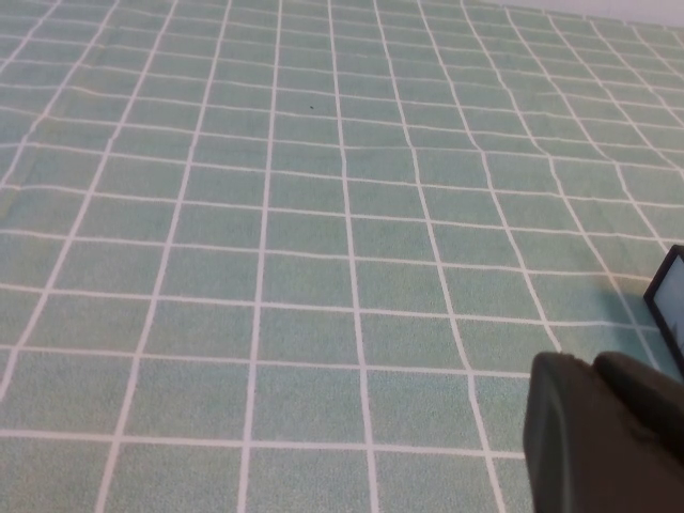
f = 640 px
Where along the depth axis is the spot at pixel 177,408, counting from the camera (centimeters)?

26.1 cm

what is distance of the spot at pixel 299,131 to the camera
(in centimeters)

44.8 cm

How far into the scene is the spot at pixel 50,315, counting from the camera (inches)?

11.5 in

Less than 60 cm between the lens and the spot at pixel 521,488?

yes

